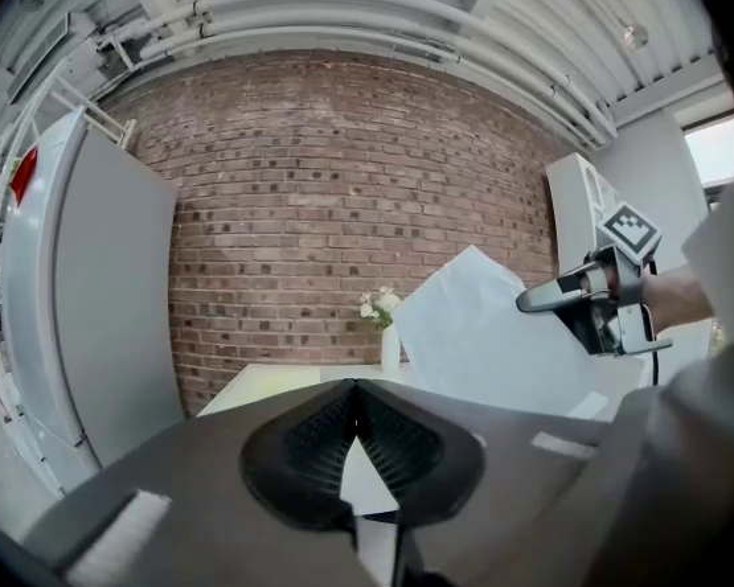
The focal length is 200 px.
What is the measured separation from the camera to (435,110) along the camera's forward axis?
877 mm

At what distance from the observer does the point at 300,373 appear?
0.704 m

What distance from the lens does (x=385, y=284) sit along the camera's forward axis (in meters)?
0.857

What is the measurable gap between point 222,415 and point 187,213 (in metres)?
1.058

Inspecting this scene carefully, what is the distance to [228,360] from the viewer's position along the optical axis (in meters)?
0.744

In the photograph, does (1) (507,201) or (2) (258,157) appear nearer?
(2) (258,157)

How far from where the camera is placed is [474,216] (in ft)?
3.064

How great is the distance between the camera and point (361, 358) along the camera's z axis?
85.4 cm

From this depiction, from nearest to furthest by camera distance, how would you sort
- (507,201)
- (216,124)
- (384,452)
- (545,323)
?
(384,452) → (545,323) → (216,124) → (507,201)

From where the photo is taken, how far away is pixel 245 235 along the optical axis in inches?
28.97

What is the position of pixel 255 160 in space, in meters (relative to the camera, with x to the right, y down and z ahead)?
(-0.499, -0.599, 0.721)

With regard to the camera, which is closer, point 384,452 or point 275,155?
point 384,452

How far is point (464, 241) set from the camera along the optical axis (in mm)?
926

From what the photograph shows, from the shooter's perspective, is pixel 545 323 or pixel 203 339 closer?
pixel 545 323

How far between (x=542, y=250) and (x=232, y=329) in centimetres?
181.3

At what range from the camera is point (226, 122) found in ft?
2.208

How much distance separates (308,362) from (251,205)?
0.720 m

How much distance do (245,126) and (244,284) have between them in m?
0.788

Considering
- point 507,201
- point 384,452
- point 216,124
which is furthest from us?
point 507,201

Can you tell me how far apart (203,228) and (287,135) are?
57.6 cm

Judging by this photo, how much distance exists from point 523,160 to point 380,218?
1.193 meters

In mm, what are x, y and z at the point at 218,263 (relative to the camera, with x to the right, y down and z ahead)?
(-626, -123, 720)

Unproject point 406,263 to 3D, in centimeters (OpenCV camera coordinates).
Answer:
(17.6, -13.2, 87.1)
